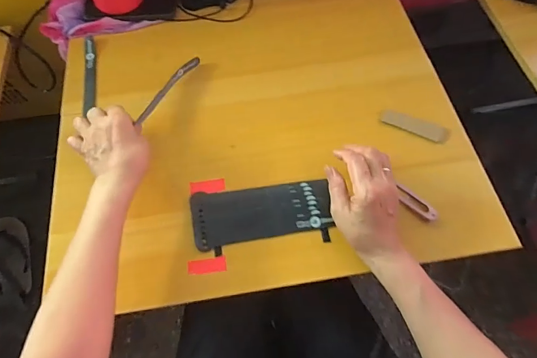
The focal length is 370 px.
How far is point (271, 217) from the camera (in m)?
0.485
